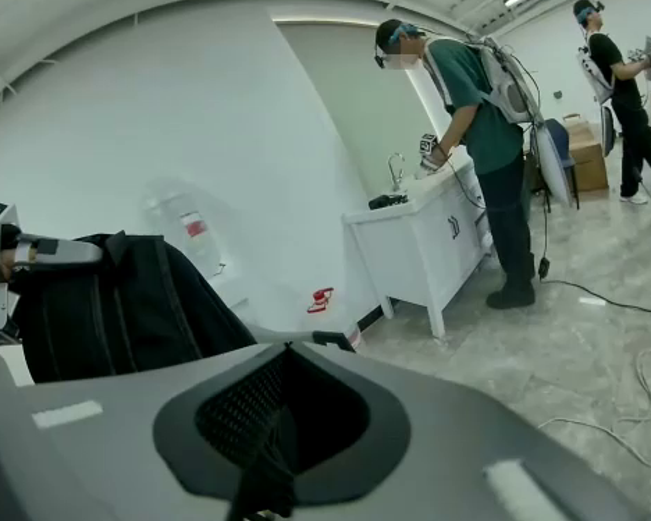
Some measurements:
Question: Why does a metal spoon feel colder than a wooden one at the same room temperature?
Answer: Metal conducts heat away from your hand faster than wood does.

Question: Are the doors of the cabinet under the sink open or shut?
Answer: They are shut.

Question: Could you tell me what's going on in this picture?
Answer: In a white room, a person wearing head-mounted gear and a backpack-like device leans over a white sink cabinet, while another person with similar gear stands further back and a dark sleeve and grey equipment fill the foreground.

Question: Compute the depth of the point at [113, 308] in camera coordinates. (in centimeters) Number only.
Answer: 16.8

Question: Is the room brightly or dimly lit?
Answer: The room is brightly lit.

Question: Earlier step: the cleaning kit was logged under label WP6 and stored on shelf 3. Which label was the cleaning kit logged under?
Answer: Label WP6

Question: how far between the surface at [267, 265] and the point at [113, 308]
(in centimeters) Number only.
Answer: 100.9

